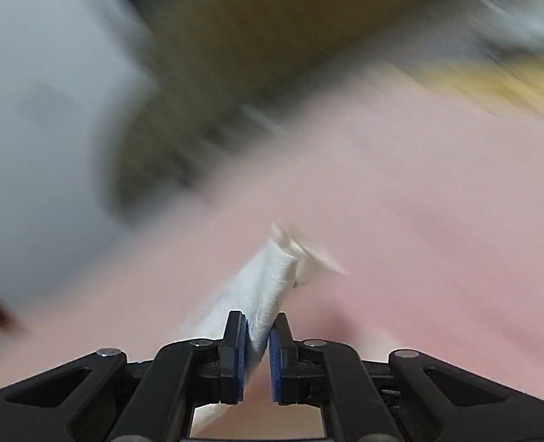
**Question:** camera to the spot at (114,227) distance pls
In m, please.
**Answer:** 1.55 m

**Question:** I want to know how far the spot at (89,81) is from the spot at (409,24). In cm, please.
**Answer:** 123 cm

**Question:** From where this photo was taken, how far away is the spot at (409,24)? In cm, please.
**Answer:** 146 cm

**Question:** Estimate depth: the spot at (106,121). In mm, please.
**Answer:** 1425 mm

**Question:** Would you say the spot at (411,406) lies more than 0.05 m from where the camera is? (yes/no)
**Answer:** Yes

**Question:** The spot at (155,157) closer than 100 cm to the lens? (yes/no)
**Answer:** No

